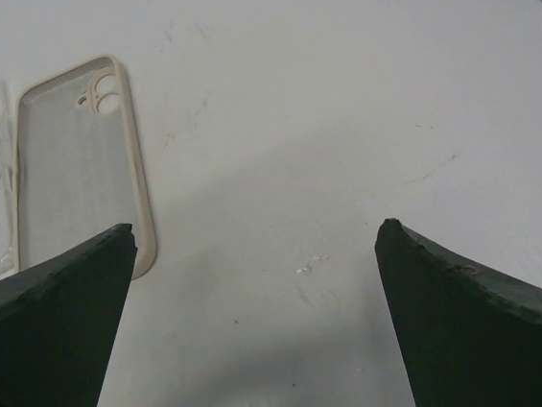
- Is the beige case at (80,181) located at the right of the gripper, in this picture?
A. Yes B. No
- B
- Forward distance along the gripper's axis, fingertips to the beige case at (80,181)?
A. 4.8cm B. 7.2cm C. 3.2cm D. 2.1cm
- B
